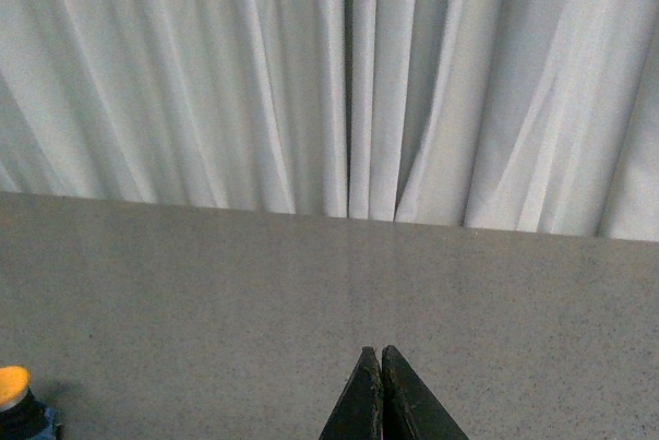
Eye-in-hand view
### Specify the displacement of the fingertips to the yellow button at (12,387), resolved along the gripper's left-right, up-down and forward-back axes. Measure in centimetres. Answer in JSON. Use signs: + is left and up and forward.
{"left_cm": 25, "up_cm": -17, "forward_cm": 15}

